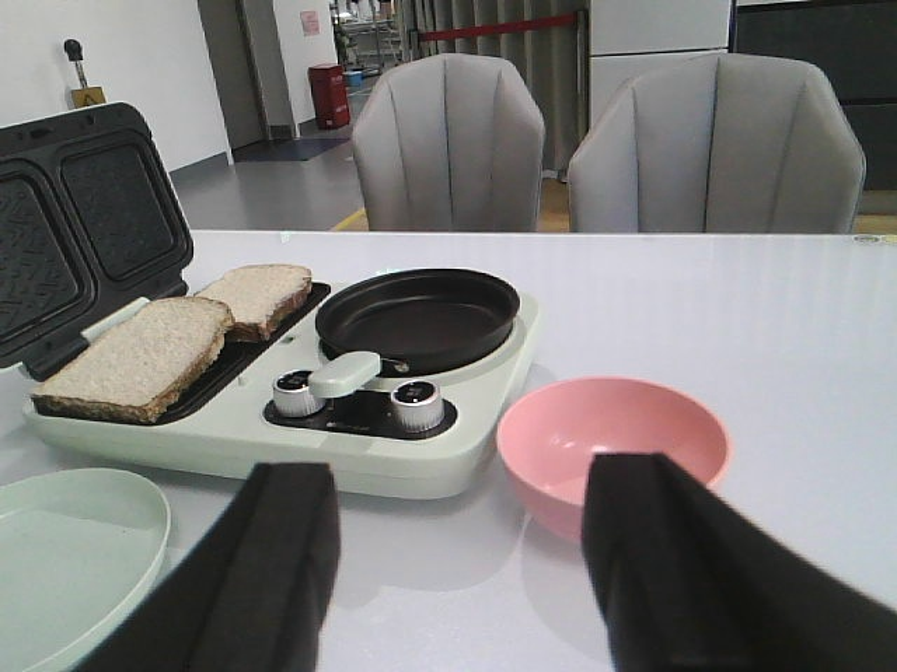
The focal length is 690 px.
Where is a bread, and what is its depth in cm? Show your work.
Position in the image: (138, 367)
Opposite edges: (79, 416), (221, 302)
Apparent size = sqrt((221 - 79)**2 + (416 - 302)**2) = 182 px
True size ~ 13.7 cm
Distance = focal length * true size / apparent size = 690 * 13.7 / 182 = 51.9 cm
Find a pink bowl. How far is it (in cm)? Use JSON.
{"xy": [571, 420], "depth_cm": 45.9}
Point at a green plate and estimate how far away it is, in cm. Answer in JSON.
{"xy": [81, 531], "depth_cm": 45.8}
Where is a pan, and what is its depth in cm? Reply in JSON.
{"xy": [430, 321], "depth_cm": 58.7}
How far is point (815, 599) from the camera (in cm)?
7.0
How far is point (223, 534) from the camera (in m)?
0.095
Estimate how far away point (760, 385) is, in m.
0.552
